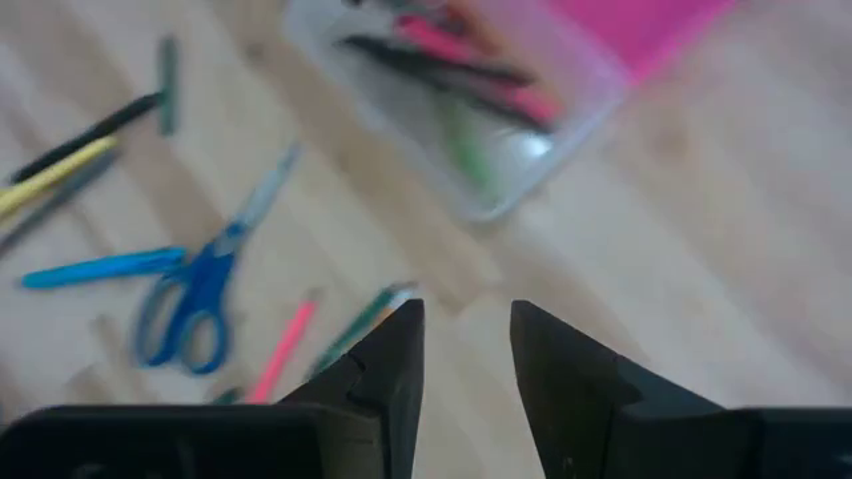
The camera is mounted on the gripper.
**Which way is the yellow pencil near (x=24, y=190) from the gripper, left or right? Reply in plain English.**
In this image, the yellow pencil near (x=24, y=190) sits on the gripper's left.

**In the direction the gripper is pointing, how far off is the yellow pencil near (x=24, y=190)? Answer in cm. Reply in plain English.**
Looking down the gripper's axis, the fingertips are behind the yellow pencil near (x=24, y=190) by 24.1 cm.

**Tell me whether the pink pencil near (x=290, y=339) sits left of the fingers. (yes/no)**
Yes.

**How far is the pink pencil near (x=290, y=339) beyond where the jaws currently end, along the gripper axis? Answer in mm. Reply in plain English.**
Counting only the direction the gripper points, the pink pencil near (x=290, y=339) is ahead of the jaw tips by 168 mm.

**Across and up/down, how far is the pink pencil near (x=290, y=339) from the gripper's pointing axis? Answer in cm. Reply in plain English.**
The alignment correction needed for the pink pencil near (x=290, y=339) in the gripper frame is 10.8 cm left and 11.6 cm down.

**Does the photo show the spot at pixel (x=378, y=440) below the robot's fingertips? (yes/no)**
Yes.

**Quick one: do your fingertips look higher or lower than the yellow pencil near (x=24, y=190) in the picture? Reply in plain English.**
In the picture, the fingertips appear lower than the yellow pencil near (x=24, y=190).

